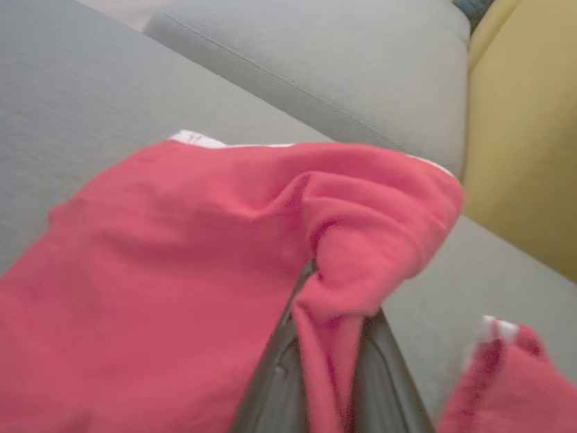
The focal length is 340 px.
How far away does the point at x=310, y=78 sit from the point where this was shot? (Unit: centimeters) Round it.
Close to 52 centimeters.
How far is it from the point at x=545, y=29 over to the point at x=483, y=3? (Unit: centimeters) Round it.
~154 centimeters
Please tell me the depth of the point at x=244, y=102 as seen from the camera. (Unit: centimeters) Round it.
That's 35 centimeters.
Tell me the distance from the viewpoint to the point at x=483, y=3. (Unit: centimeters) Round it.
Depth: 179 centimeters.
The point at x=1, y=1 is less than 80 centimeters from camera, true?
yep
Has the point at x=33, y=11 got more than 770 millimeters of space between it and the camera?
nope
